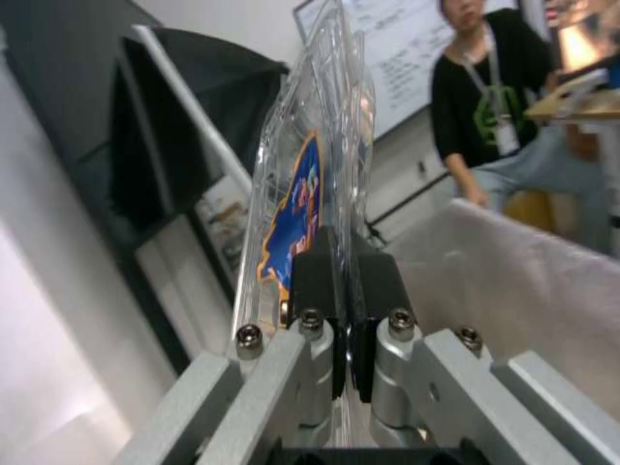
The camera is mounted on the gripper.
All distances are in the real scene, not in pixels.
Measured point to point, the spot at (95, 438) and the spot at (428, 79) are 244 cm apart.
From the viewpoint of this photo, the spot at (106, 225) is 71 cm away.
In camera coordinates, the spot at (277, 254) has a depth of 17 cm.
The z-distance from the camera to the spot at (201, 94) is 108 cm.
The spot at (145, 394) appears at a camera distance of 81 cm.
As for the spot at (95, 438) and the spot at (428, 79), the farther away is the spot at (428, 79).
